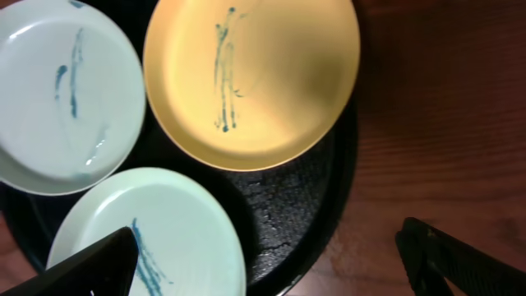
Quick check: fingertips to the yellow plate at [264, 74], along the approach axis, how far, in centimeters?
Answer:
around 15.9 cm
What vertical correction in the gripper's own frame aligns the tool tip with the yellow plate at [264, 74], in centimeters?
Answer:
up 3.3 cm
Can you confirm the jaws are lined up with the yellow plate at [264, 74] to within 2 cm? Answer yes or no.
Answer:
no
